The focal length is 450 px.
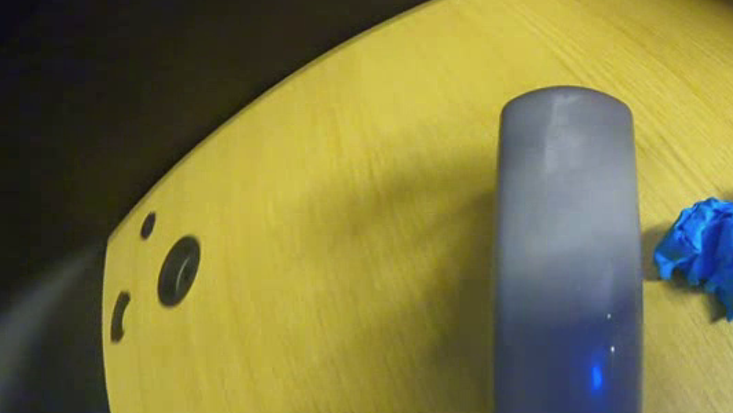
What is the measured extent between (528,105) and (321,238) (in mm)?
148

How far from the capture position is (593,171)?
111mm

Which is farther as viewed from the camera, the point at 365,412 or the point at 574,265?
the point at 365,412

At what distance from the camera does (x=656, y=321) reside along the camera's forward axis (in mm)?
132

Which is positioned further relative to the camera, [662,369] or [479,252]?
[479,252]

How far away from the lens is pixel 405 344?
0.615 feet

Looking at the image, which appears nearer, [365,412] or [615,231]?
[615,231]

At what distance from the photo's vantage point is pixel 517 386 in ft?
0.313

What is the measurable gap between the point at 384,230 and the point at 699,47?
21.4cm

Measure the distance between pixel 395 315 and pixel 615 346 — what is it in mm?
119

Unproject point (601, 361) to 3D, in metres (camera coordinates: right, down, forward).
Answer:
(0.055, 0.042, 0.088)

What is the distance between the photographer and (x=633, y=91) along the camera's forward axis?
195 mm

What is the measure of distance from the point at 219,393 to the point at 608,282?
0.791 feet

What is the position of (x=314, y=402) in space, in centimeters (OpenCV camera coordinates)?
(-3.3, 10.5, 20.2)

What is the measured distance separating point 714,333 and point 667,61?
175mm

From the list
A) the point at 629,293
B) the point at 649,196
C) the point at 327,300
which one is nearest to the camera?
the point at 629,293

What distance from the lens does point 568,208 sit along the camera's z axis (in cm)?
10.8

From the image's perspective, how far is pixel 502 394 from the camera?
0.322ft

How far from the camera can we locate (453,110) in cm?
24.6

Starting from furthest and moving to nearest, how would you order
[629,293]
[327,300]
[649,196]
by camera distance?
[327,300], [649,196], [629,293]

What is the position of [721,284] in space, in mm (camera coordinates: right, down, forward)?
(123, 26, 115)

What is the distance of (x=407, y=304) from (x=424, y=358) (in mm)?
29

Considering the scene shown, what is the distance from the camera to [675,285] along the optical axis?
135 millimetres
